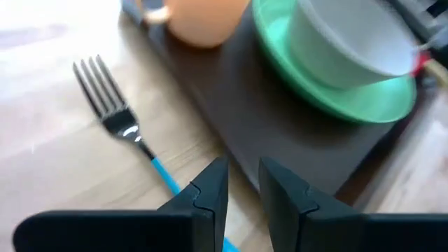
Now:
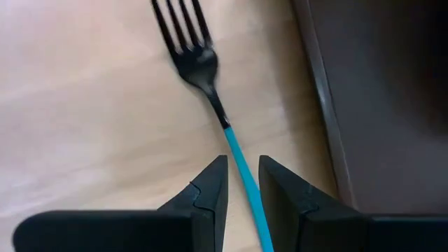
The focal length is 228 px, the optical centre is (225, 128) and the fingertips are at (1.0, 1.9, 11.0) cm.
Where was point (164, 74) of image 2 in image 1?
[97, 136]
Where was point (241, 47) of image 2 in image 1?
[150, 110]
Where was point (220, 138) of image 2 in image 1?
[150, 172]
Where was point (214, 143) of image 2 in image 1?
[147, 176]
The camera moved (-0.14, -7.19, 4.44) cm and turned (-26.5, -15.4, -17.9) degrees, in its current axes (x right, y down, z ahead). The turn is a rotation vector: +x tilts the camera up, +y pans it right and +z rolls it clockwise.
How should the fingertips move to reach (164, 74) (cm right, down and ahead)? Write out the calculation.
In image 1: (97, 136)
Lens distortion: small
Without the rotation = (97, 136) rotated by (26.5, 15.4, 17.9) degrees = (178, -3)
Parallax in y = -3 − 74 = -77 px
Pixels from centre = -3 − 128 = -131 px
Depth = (focal length × move down − pixels from centre × move ahead) / parallax = (228 × (-7.19) − (-131) × 4.44) / (-77) = (-1639.32 − (-581.64)) / (-77) = -1057.68 / (-77) = 13.7 cm
Right of the camera = (x − centre x) × depth / focal length = (164 − 225) × 13.7 / 228 = -3.7 cm
Down from the camera = (y − centre y) × depth / focal length = (74 − 128) × 13.7 / 228 = -3.2 cm
Offset = (right, down, depth) − fingertips = (-3.7, -3.2, 13.7) − (1.0, 1.9, 11.0) = (-4.7, -5.1, 2.7) cm
Between the fingers? no
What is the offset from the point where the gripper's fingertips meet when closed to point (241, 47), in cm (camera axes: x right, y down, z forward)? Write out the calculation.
In image 1: (150, 110)
Lens distortion: small
Without the rotation = (150, 110) rotated by (26.5, 15.4, 17.9) degrees = (235, -21)
Parallax in y = -21 − 47 = -68 px
Pixels from centre = -21 − 128 = -149 px
Depth = (focal length × move down − pixels from centre × move ahead) / parallax = (228 × (-7.19) − (-149) × 4.44) / (-68) = (-1639.32 − (-661.56)) / (-68) = -977.76 / (-68) = 14.4 cm
Right of the camera = (x − centre x) × depth / focal length = (241 − 225) × 14.4 / 228 = 1.0 cm
Down from the camera = (y − centre y) × depth / focal length = (47 − 128) × 14.4 / 228 = -5.1 cm
Offset = (right, down, depth) − fingertips = (1.0, -5.1, 14.4) − (1.0, 1.9, 11.0) = (0.0, -7.0, 3.4) cm
Between the fingers? no
